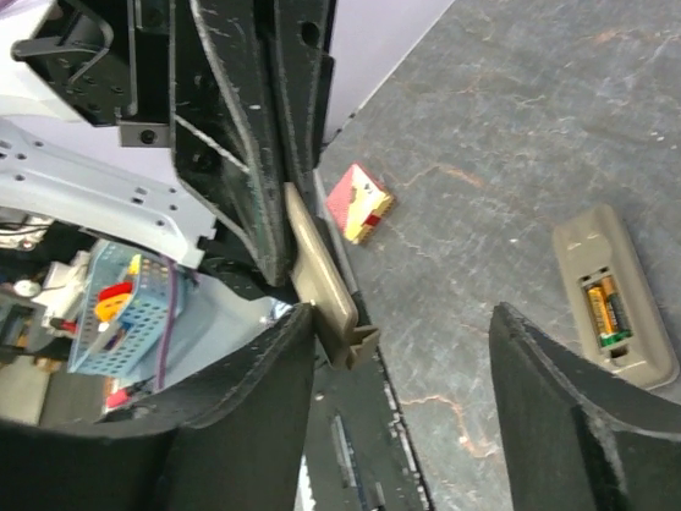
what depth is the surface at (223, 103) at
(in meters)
0.194
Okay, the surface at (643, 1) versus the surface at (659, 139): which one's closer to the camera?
surface at (659, 139)
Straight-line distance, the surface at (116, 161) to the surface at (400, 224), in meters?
0.457
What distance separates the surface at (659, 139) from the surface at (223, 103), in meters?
0.314
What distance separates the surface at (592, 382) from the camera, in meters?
0.084
